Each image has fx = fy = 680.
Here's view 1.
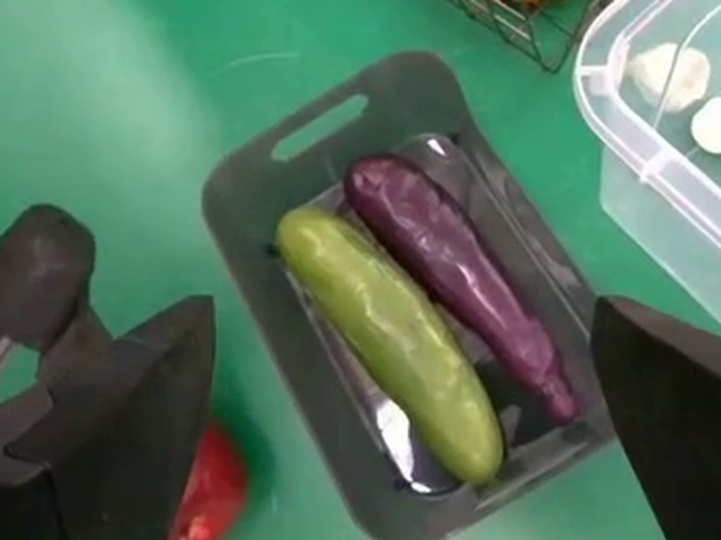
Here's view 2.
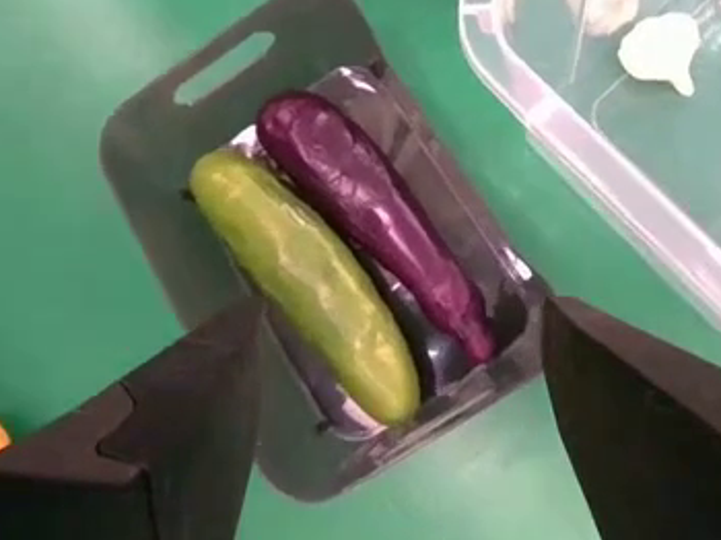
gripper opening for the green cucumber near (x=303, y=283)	4.4 centimeters
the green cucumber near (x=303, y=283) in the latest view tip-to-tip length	16.1 centimeters
